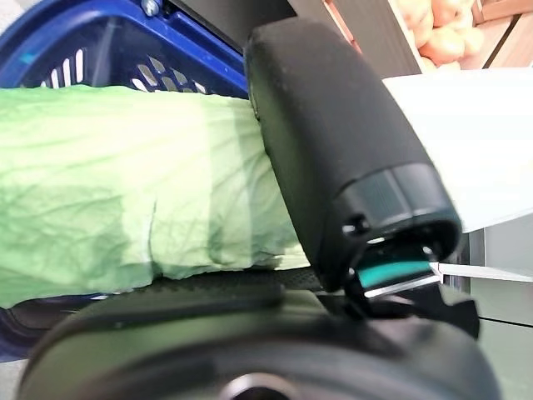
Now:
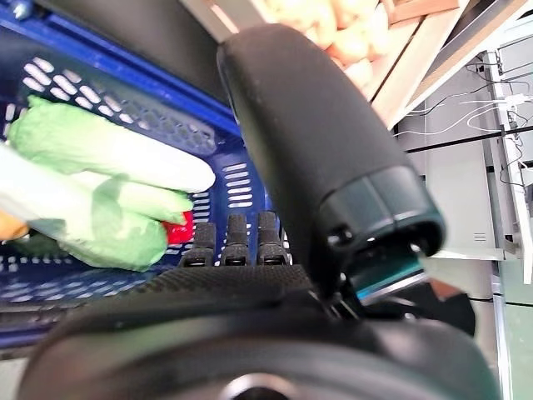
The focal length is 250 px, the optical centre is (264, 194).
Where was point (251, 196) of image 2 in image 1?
hidden
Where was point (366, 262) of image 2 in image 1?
on the gripper
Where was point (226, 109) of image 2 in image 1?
hidden
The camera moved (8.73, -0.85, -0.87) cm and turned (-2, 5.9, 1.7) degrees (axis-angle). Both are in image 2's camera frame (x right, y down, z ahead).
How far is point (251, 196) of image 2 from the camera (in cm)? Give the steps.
In image 1: hidden, so can't triangulate
Estimated depth: about 42.9 cm
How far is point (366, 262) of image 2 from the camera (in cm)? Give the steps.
In image 1: it moves with the camera, so can't triangulate
Estimated depth: about 5.9 cm
